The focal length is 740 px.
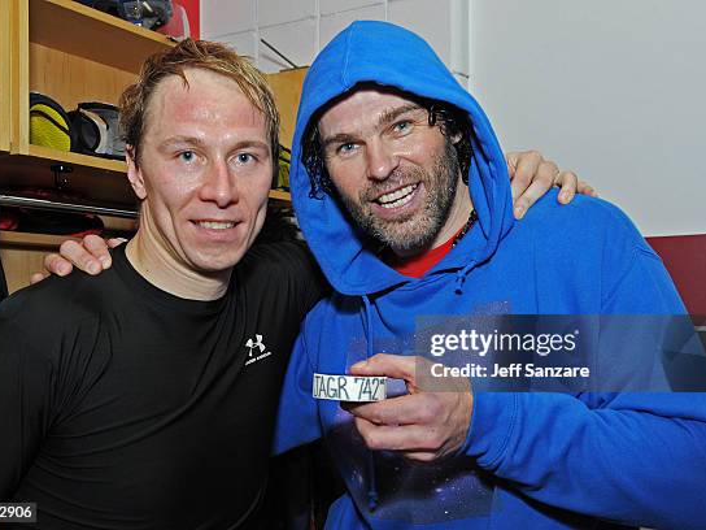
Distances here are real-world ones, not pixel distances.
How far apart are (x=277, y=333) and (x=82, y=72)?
109 centimetres

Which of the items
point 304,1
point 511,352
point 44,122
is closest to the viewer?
point 511,352

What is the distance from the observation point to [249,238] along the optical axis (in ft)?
3.91

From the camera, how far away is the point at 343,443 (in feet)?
4.19

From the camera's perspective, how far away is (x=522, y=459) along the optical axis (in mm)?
892

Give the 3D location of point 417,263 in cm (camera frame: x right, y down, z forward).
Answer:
(11, 0, 128)

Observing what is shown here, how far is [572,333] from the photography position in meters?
1.08

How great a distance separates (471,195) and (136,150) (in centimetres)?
56

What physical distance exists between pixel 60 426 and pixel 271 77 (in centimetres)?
157

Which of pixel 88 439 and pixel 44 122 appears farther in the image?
pixel 44 122

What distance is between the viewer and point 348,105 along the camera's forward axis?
47.6 inches

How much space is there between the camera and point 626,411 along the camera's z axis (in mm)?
984

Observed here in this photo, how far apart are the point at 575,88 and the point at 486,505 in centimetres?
126

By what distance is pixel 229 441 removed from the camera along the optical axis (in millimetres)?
1189

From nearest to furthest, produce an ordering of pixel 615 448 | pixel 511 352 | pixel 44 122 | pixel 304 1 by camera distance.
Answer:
pixel 615 448 → pixel 511 352 → pixel 44 122 → pixel 304 1

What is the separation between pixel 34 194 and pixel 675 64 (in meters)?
1.56

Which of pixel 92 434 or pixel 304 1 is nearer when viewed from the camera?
pixel 92 434

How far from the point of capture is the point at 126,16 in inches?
71.1

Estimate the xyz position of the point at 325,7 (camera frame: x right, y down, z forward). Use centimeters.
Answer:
(-9, -81, 233)

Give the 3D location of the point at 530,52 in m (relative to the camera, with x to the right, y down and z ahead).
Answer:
(0.48, -0.58, 2.02)

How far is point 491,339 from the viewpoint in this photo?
113cm

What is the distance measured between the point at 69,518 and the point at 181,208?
48cm

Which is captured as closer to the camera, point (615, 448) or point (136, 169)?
point (615, 448)
